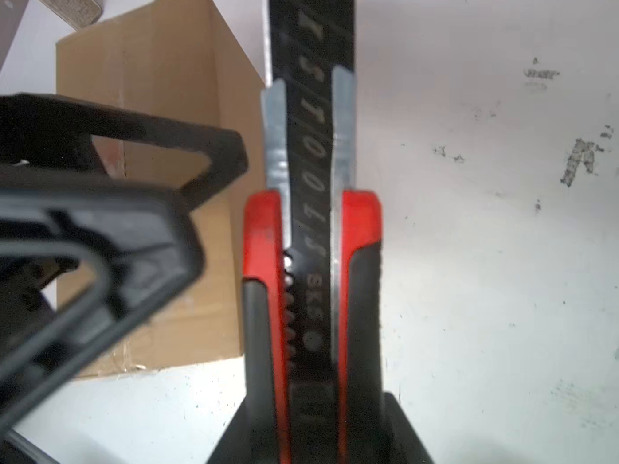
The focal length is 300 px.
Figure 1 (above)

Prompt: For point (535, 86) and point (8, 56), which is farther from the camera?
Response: Point (8, 56)

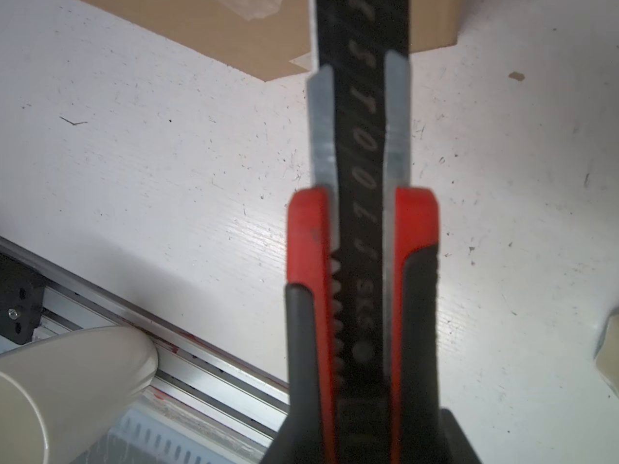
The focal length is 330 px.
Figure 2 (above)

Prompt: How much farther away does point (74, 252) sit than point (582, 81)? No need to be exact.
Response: 6 in

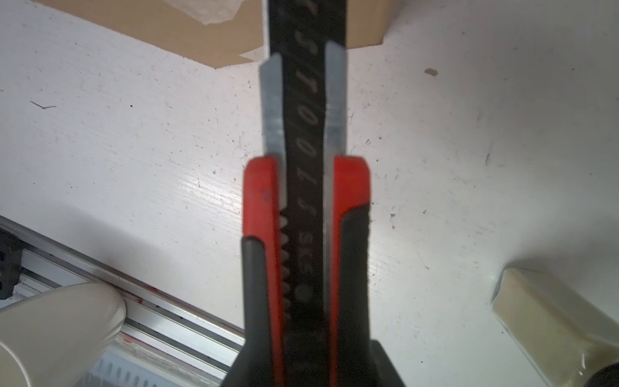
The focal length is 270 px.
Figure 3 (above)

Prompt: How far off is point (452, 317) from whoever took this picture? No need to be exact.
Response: 9 in

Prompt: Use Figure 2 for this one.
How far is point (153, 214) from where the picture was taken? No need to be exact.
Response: 12 in

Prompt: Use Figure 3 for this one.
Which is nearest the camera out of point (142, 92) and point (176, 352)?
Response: Point (142, 92)

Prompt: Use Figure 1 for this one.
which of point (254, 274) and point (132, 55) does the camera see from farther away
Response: Point (132, 55)

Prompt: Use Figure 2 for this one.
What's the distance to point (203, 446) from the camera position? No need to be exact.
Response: 13 in

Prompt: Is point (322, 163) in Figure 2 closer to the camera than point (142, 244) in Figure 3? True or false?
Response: True

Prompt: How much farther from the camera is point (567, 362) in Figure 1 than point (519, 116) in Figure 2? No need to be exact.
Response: 3 in

